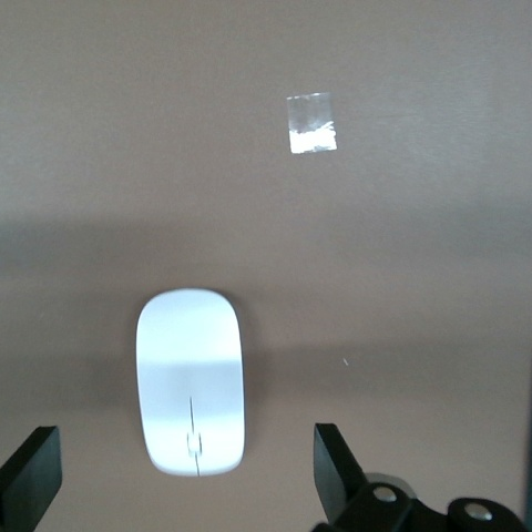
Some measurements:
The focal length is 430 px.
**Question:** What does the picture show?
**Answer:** A white computer mouse and a small piece of clear, shiny material lie on a plain brownish-grey surface, with black gripper fingers at the bottom edge.

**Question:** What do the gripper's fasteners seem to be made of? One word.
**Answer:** Metal

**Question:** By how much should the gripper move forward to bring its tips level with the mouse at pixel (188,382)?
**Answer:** The mouse at pixel (188,382) is 85 mm ahead.

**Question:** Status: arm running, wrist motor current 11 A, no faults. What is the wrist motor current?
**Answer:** The wrist motor current is 11 A.

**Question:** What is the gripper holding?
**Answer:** Nothing

